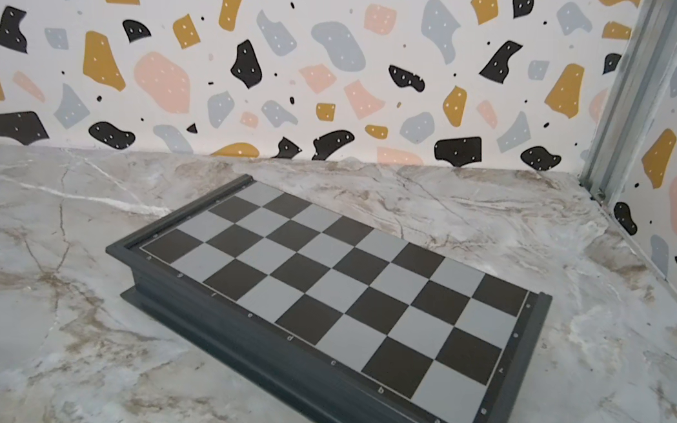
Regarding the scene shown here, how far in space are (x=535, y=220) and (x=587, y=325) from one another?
129 mm

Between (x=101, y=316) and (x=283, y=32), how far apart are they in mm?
311

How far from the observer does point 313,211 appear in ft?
1.067

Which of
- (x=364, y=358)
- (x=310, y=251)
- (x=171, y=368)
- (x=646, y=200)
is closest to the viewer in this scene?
(x=364, y=358)

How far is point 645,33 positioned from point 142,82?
518 millimetres

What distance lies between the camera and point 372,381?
7.87 inches

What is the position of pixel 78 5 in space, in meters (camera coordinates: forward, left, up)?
(0.462, 0.253, 0.185)

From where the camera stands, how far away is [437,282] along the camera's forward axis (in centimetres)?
26.2

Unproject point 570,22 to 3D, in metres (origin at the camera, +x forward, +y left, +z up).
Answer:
(0.449, -0.237, 0.177)

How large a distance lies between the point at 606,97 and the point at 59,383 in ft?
1.806

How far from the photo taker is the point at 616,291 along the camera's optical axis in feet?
1.037

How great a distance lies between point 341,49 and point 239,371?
33.5cm

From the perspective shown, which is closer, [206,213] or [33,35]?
[206,213]

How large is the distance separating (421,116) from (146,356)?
365 mm

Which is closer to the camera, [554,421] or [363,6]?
[554,421]

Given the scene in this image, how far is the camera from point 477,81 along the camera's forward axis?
478 millimetres

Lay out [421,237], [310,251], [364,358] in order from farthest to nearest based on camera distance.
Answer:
[421,237]
[310,251]
[364,358]

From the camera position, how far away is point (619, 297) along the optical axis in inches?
12.22

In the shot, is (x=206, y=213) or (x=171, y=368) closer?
(x=171, y=368)

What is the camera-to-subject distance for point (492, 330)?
0.749 ft

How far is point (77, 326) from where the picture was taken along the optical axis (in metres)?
0.276

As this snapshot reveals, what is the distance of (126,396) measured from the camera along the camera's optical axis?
0.234 meters

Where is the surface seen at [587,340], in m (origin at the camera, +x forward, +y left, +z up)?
(0.274, -0.167, -0.081)
